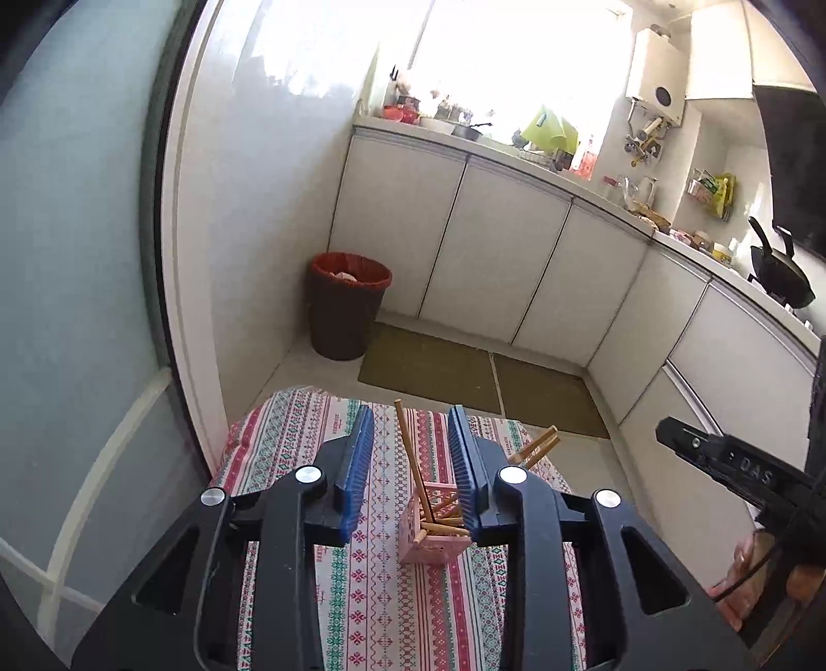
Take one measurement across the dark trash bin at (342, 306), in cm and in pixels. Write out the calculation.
True size: about 36.9 cm
Edge pixels: (321, 354), (357, 255)
Apparent size = sqrt((357 - 321)^2 + (354 - 255)^2) = 105 px
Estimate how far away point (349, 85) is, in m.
0.70
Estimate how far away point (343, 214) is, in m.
1.06
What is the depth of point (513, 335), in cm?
127.6
